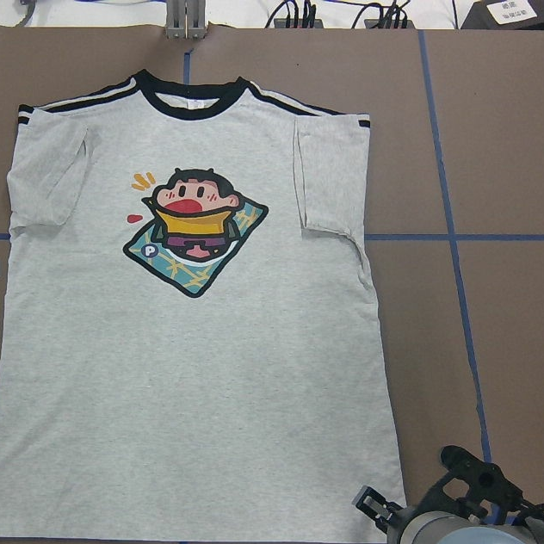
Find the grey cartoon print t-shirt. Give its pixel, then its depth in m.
(188, 343), 0.837 m
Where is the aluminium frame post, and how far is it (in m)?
(185, 19), 0.991 m
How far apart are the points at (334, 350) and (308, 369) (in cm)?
4.5
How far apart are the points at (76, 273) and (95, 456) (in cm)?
26.4
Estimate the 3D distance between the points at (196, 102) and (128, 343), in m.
0.421
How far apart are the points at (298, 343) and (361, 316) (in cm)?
10.0
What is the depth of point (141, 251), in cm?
88.6
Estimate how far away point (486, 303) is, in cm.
86.2
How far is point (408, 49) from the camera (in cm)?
103.0
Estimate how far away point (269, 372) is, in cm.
82.7
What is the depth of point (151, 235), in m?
0.896
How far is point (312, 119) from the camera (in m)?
0.970
